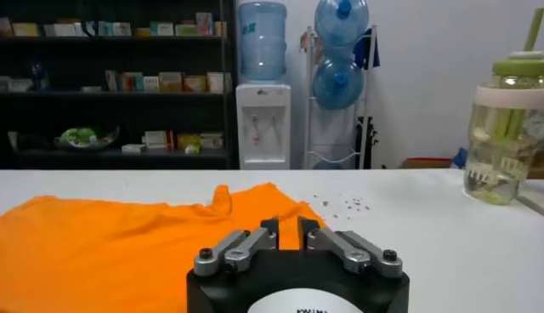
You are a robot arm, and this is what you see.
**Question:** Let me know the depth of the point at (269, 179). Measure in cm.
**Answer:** 57.8 centimeters

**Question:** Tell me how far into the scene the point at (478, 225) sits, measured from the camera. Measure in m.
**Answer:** 0.412 meters

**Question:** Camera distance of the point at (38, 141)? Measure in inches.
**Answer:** 73.1 inches

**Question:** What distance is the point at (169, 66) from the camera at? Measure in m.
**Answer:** 1.849 meters

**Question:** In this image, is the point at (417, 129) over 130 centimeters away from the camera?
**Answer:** Yes

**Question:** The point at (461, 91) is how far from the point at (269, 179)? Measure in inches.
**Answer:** 72.0 inches

